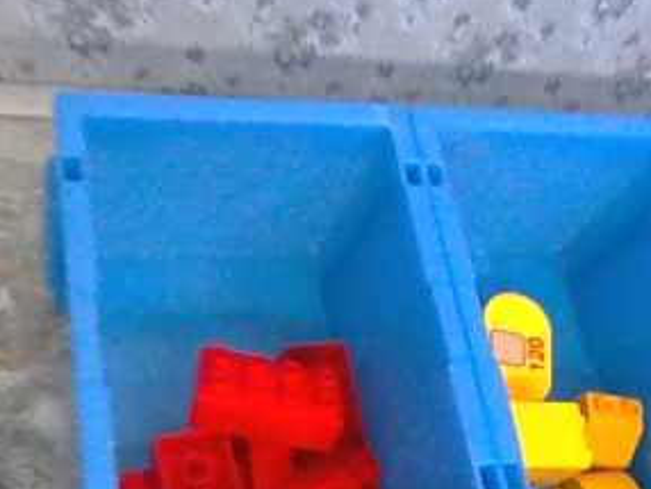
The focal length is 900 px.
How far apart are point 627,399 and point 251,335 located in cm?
20.2

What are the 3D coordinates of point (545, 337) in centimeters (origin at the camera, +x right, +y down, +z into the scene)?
(11.3, 4.9, 46.2)

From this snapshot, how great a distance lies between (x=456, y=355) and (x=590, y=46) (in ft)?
0.96

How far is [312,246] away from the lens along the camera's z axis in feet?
1.53

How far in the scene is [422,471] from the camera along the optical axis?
1.191 ft

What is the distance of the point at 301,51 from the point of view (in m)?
0.53

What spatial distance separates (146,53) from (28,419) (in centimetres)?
21.8

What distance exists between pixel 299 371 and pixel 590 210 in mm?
199

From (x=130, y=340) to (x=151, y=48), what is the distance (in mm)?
171

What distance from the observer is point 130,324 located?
43.4 cm

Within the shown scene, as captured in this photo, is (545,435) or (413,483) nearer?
(413,483)

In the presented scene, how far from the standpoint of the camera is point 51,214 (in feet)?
1.20

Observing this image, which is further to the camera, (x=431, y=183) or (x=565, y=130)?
(x=565, y=130)

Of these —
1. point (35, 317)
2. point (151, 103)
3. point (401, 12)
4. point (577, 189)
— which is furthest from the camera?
point (401, 12)

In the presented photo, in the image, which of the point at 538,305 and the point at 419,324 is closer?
the point at 419,324

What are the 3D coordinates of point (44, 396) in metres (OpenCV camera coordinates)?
(-0.131, 0.071, 0.406)

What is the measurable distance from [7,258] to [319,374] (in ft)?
0.55

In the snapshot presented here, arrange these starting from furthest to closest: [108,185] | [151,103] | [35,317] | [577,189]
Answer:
[577,189] > [35,317] > [108,185] > [151,103]

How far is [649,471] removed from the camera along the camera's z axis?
0.46 m

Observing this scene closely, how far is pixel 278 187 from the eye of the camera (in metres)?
0.42

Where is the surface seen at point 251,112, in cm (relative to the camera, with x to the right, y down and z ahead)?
(-3.1, -5.4, 38.1)

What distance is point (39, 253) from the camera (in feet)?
1.45

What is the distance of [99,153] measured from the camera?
375 millimetres
